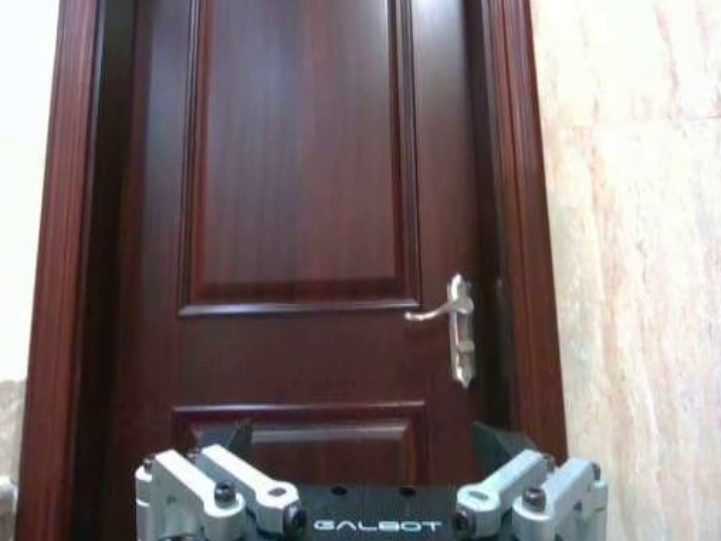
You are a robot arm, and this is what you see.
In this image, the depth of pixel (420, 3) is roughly 0.92 m.
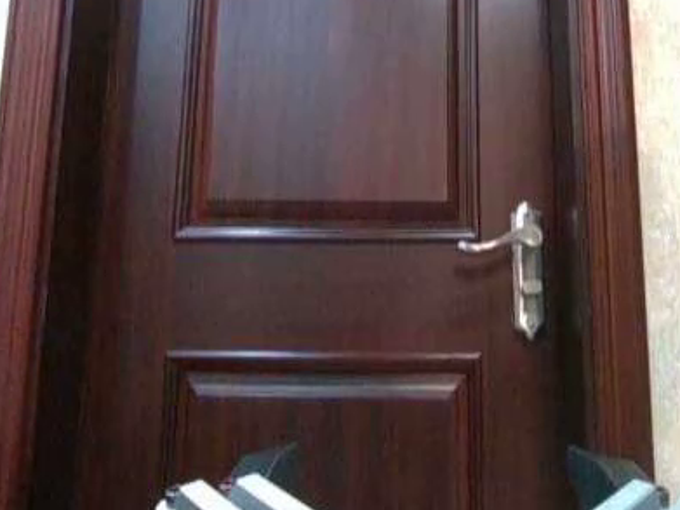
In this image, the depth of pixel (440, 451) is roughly 0.75 m.
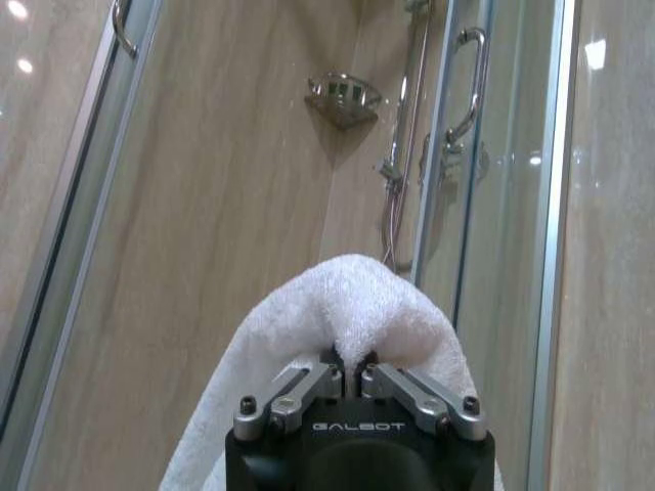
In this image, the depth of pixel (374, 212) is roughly 1.20 m.
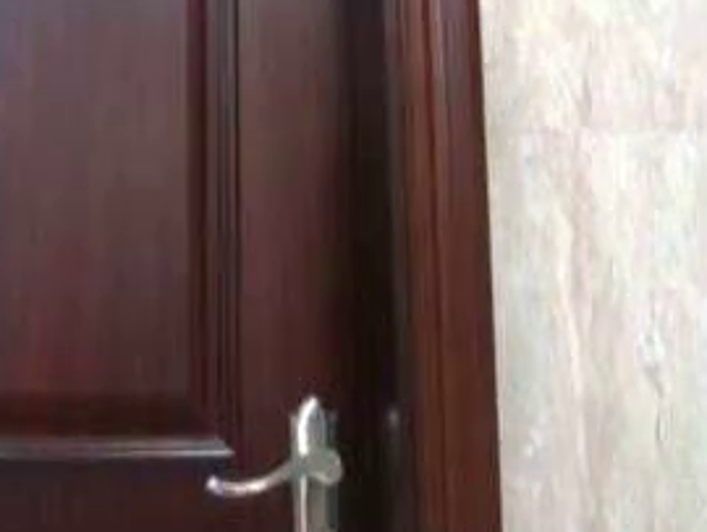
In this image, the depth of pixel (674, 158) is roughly 0.79 m.
